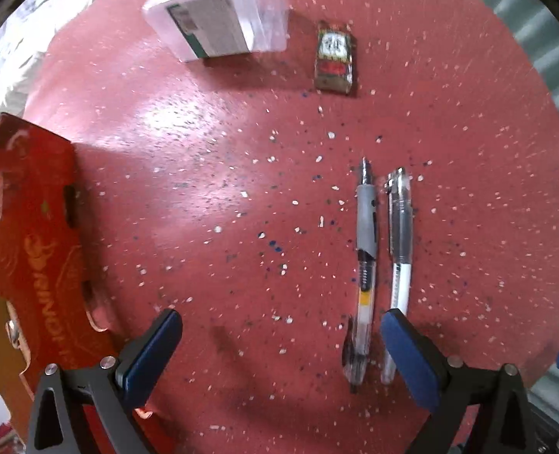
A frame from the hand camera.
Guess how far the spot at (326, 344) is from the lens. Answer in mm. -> 123 mm
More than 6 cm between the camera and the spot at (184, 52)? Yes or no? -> yes
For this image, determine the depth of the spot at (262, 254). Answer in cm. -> 12.6 cm
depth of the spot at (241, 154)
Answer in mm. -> 129 mm
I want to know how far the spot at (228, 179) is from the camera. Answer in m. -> 0.128 m
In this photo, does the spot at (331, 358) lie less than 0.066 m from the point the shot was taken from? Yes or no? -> no
